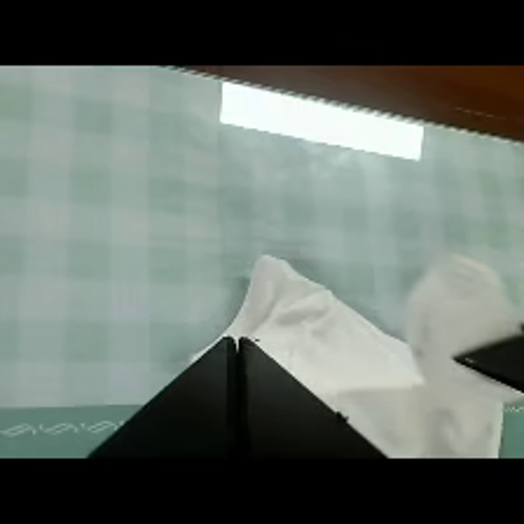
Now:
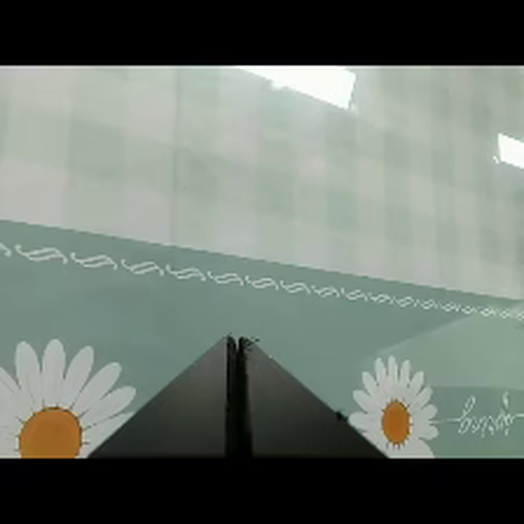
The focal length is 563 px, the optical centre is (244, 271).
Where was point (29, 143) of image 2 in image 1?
[127, 352]
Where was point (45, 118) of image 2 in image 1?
[136, 331]
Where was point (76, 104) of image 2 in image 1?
[155, 316]
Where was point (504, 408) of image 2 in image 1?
out of view
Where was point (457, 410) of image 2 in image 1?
out of view
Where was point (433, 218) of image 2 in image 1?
[459, 338]
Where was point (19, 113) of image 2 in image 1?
[119, 332]
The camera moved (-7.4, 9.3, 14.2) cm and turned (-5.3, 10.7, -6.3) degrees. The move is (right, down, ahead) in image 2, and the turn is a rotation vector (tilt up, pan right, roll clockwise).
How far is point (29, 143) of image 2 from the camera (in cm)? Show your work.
Same point in image 1: (127, 352)
Lens distortion: small
With the camera's turn undone = (127, 352) rotated by (5.3, -10.7, 6.3) degrees = (7, 283)
Shift in y = 283 - 143 = 140 px
Pixels from centre = 283 - 271 = 12 px
Depth = (focal length · move down - pixels from centre · move ahead) / shift = (563 · 9.3 - 12 · 14.2) / 140 = (5235.9 - 170.4) / 140 = 5065.5 / 140 = 36.2 cm
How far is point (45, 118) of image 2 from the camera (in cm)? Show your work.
Same point in image 1: (136, 331)
Lens distortion: small
With the camera's turn undone = (136, 331) rotated by (5.3, -10.7, 6.3) degrees = (19, 262)
Shift in y = 262 - 118 = 144 px
Pixels from centre = 262 - 271 = -9 px
Depth = (focal length · move down - pixels from centre · move ahead) / shift = (563 · 9.3 - (-9) · 14.2) / 144 = (5235.9 - (-127.8)) / 144 = 5363.7 / 144 = 37.2 cm
